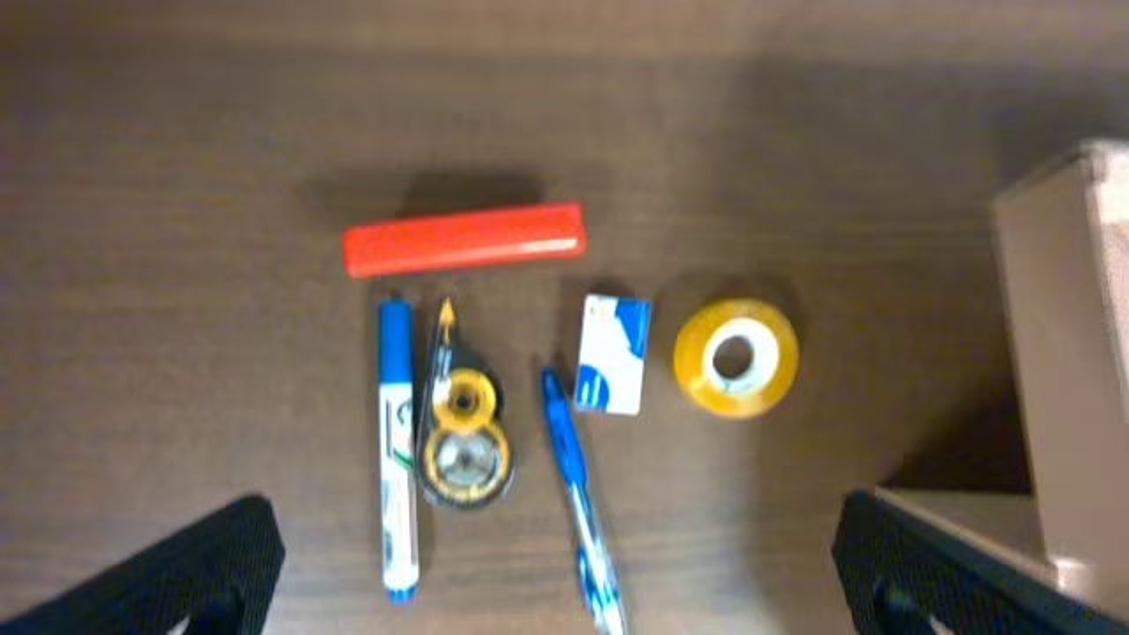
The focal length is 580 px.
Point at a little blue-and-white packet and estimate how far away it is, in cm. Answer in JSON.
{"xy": [614, 353], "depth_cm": 27.0}
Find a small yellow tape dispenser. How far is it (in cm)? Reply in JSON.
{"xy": [463, 438], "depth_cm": 26.9}
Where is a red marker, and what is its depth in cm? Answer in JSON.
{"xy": [463, 242], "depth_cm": 24.9}
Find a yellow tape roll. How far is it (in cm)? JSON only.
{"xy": [736, 355], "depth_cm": 29.0}
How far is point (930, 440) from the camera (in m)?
0.296
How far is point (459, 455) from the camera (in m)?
0.270
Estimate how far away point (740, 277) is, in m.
0.291
